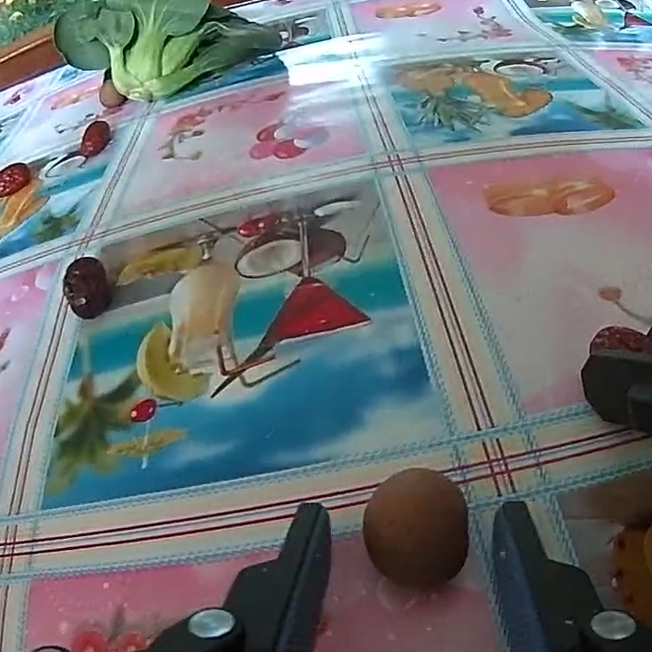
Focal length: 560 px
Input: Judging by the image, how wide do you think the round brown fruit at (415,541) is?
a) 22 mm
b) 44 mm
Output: a
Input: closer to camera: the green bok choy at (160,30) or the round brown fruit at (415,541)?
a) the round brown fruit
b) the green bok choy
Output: a
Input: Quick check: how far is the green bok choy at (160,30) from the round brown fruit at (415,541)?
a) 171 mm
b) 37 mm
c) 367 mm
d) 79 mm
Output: c
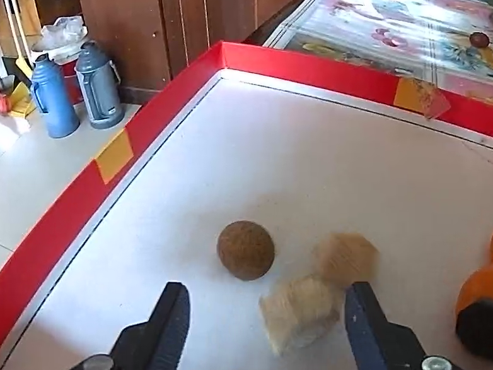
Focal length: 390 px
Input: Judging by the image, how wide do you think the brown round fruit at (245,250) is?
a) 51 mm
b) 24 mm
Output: b
